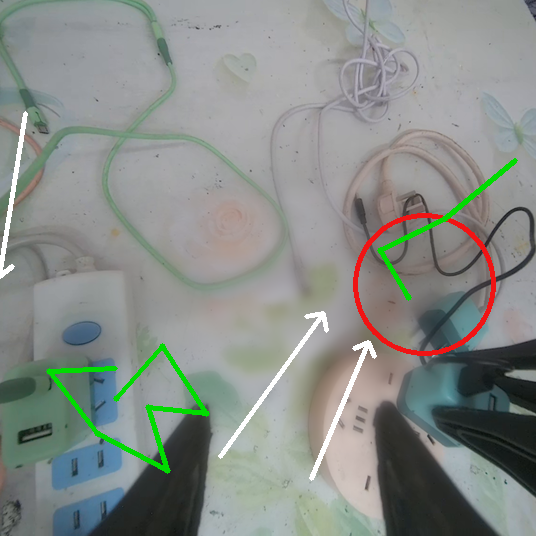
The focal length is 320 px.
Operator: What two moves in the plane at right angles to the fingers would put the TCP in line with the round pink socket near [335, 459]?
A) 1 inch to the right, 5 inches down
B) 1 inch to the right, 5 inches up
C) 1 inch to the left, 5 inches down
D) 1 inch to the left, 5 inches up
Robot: A) 1 inch to the right, 5 inches down
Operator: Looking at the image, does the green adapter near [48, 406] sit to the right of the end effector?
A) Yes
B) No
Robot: B) No
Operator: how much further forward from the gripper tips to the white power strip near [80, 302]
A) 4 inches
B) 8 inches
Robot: A) 4 inches
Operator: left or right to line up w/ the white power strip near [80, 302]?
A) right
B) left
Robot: B) left
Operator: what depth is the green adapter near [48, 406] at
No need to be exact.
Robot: 6 inches
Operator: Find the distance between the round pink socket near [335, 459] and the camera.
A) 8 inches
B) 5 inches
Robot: A) 8 inches
